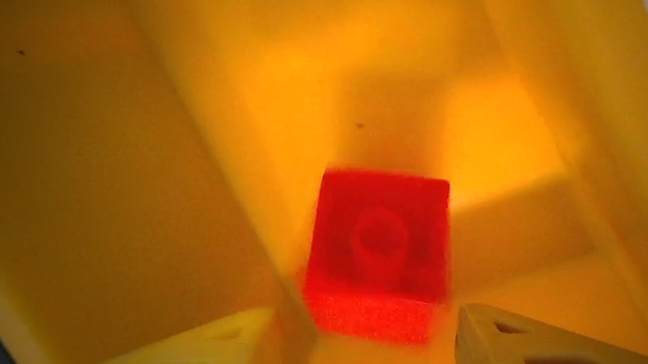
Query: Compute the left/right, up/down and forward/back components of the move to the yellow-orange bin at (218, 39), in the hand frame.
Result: left: 45 mm, up: 38 mm, forward: 78 mm
